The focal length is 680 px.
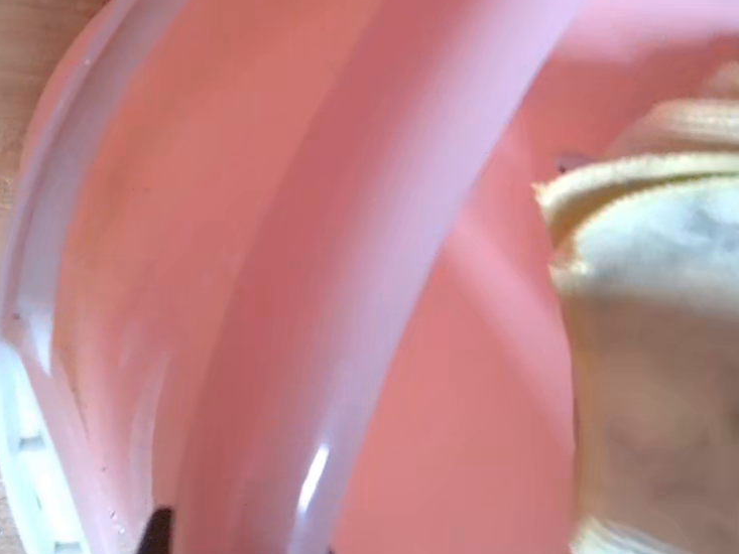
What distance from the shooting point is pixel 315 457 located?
0.065m

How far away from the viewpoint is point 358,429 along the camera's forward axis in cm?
6.7

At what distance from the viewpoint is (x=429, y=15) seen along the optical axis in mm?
65

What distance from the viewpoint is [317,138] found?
66 millimetres

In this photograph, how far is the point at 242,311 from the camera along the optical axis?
0.066 m

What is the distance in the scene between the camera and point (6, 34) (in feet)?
0.791

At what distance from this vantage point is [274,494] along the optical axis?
0.065 m

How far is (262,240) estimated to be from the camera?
66 mm
